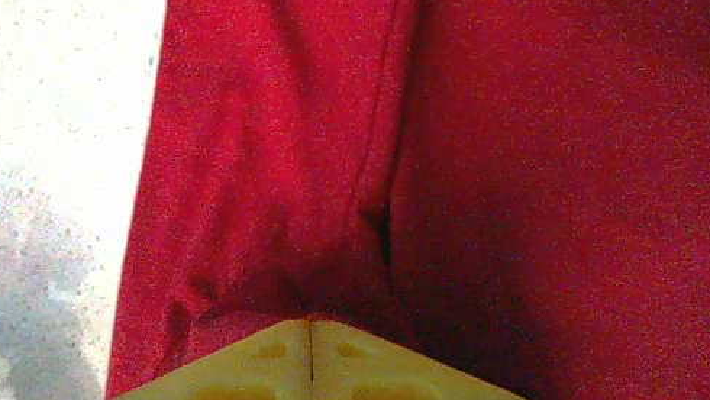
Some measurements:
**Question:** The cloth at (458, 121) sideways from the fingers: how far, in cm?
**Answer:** right 4.4 centimetres

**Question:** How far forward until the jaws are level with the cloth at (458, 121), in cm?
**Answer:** 8.8 centimetres

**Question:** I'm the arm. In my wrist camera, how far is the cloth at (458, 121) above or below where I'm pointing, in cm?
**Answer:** up 0.2 centimetres

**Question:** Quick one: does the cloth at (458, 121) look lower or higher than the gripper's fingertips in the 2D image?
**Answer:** higher

